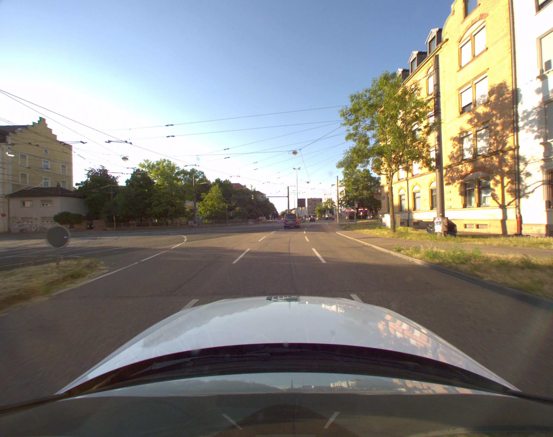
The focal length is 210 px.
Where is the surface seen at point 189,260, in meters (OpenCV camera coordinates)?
(-3.20, 1.50, 7.29)

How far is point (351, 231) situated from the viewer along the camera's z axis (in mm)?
17560

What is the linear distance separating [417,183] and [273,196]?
2781 centimetres

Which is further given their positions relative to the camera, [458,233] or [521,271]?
[458,233]

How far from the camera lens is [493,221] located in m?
13.5

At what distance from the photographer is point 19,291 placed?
13.2 feet

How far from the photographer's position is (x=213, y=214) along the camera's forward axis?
44961mm

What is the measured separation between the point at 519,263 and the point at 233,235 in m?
15.5

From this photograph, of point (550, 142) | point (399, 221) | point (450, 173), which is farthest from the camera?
point (399, 221)

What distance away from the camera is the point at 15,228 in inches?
1448

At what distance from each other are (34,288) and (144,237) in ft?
48.1

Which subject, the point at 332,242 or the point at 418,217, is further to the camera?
the point at 418,217

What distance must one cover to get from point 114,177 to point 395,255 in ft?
283

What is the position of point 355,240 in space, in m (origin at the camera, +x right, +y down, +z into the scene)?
(4.49, 1.38, 12.33)

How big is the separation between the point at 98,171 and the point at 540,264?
87.4 meters

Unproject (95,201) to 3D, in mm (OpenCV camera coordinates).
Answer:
(-35459, -3022, 39623)

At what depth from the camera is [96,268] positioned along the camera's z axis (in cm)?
634

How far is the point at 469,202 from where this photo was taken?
1576 centimetres

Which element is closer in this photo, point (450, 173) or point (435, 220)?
point (435, 220)

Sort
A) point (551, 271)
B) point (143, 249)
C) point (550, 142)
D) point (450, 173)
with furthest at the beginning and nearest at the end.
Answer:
point (450, 173) > point (550, 142) > point (143, 249) > point (551, 271)

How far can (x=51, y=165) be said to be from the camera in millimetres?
44441

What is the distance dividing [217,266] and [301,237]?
8666 mm

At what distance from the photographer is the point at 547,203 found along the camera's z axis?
11.0m
